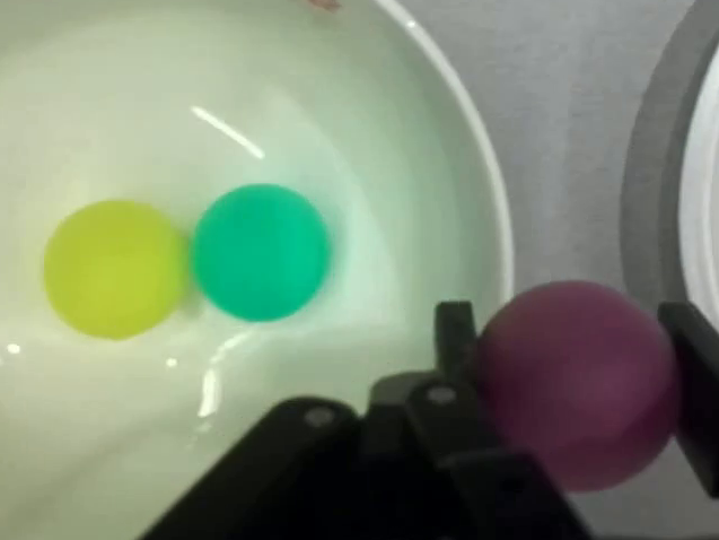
### For a two-finger grasp, how wide is the yellow ball seen at (114, 269)?
Approximately 1.5 in

### I'm curious how wide the green ball seen at (261, 251) is.
Approximately 1.6 in

